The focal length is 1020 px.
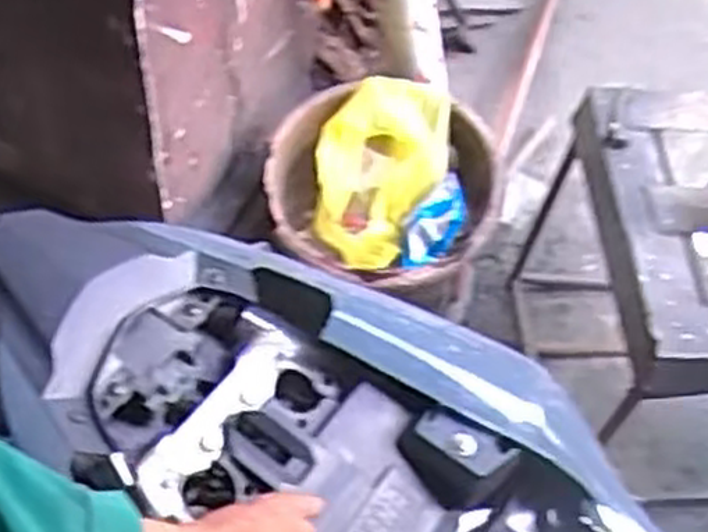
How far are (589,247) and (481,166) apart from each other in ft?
1.152

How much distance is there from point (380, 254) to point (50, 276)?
2.788 feet

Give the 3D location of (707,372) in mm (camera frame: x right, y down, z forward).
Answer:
(415, 126, 1198)

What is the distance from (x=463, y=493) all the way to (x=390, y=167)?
35.83 inches

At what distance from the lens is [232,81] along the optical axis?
149.2cm

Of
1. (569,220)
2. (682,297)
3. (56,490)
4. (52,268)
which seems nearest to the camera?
(56,490)

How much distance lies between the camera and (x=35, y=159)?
1.529m

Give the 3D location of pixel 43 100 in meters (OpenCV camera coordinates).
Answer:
(-0.430, -0.227, 1.426)

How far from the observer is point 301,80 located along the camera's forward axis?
1.860m

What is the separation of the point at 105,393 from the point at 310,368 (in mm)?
151

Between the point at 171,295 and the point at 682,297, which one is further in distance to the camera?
the point at 682,297

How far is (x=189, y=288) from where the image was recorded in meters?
0.722

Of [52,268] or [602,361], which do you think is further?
[602,361]

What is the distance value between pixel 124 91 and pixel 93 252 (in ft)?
2.203

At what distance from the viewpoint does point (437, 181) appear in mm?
1556

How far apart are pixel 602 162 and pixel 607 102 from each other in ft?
0.402

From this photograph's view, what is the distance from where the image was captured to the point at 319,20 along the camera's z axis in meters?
1.835

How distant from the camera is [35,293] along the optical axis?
67.5 centimetres

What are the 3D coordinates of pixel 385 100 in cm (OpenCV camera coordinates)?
(4.9, -25.5, 159.3)

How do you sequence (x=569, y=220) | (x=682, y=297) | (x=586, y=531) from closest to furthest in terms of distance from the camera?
(x=586, y=531), (x=682, y=297), (x=569, y=220)

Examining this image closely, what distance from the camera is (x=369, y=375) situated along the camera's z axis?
2.413 ft

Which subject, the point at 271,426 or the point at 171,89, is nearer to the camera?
the point at 271,426

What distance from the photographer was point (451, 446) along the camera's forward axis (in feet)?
2.358
